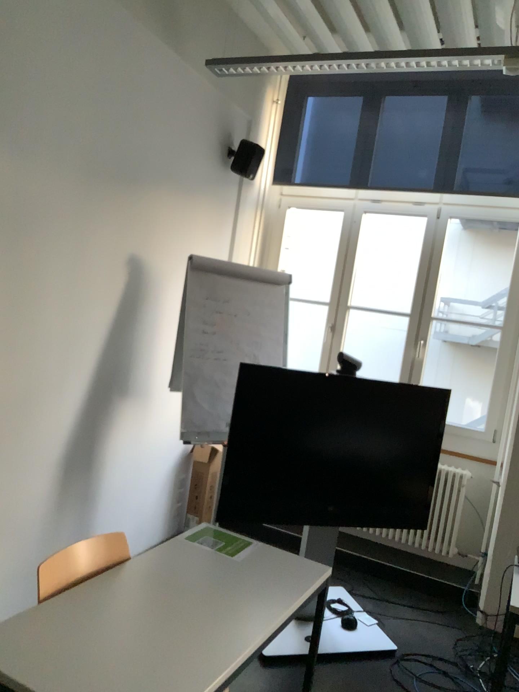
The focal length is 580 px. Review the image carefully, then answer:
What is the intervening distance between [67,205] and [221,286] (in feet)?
3.48

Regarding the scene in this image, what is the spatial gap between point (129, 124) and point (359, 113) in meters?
2.14

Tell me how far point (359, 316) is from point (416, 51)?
2.02 metres

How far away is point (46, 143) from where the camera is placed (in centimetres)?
252

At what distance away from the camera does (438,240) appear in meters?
4.18

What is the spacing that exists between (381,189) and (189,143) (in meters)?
1.41

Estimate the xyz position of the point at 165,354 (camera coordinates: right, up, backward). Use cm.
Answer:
(-59, -10, -364)

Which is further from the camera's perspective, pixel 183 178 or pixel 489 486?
pixel 489 486

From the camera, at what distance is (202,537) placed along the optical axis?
234 centimetres

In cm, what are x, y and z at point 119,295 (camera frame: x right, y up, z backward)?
(-77, 24, -318)

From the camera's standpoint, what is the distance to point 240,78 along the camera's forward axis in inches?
139

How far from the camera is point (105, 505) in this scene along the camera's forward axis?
3357 mm

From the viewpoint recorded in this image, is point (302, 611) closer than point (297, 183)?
Yes

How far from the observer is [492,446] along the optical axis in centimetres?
400

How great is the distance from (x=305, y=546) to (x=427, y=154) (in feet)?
8.84

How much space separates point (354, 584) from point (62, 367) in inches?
92.0

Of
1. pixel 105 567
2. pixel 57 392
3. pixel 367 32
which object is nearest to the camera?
pixel 105 567

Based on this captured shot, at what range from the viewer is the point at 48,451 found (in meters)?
2.84

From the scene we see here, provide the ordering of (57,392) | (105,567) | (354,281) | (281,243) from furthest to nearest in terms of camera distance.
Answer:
(281,243) > (354,281) > (57,392) > (105,567)

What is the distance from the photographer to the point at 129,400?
3.46 metres

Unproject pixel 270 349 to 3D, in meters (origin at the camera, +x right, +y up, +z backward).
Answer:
(0.07, -0.06, -3.62)

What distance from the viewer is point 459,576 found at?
3828 millimetres

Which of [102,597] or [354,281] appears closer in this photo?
[102,597]
